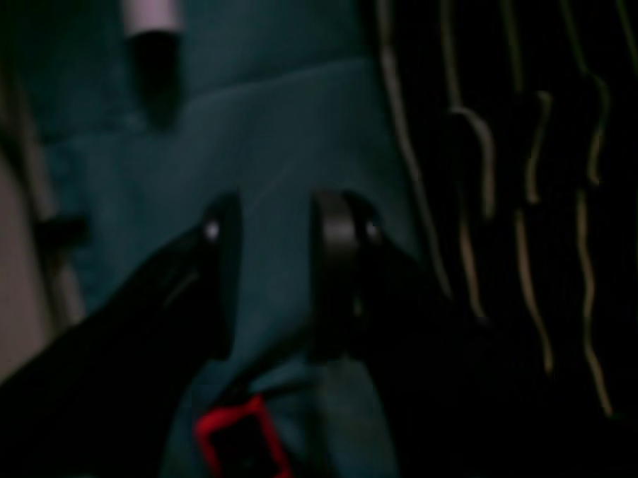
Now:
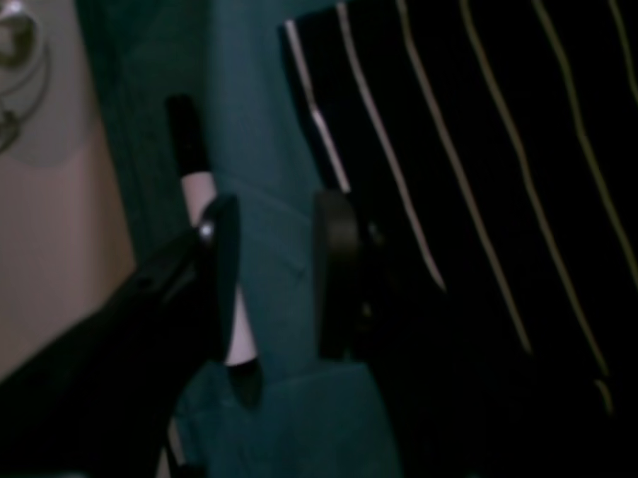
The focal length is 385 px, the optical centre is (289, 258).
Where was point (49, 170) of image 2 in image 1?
out of view
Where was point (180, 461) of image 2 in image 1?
[48, 216]
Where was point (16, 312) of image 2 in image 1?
out of view
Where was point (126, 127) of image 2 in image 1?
out of view
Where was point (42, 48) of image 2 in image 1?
out of view
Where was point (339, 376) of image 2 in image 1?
[288, 90]
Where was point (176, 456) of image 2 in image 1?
[41, 208]
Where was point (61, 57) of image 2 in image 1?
out of view
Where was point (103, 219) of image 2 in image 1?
out of view
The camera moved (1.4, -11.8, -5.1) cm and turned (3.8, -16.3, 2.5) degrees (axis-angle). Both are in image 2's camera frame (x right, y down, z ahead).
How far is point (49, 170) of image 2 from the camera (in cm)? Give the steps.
Match in image 1: out of view, so can't triangulate
Depth: about 22.5 cm
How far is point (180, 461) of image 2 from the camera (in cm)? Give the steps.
Match in image 1: (48, 216)
Lens distortion: small
Corrected for the turn = (48, 216) rotated by (-3.8, 16.3, -2.5) degrees = (180, 252)
Parallax in y = 252 - 461 = -209 px
Pixels from centre = 252 - 258 = -6 px
Depth = (focal length * move down - pixels from centre * move ahead) / parallax = (385 * (-11.8) - (-6) * (-5.1)) / (-209) = (-4543 - 30.6) / (-209) = -4573.6 / (-209) = 21.9 cm
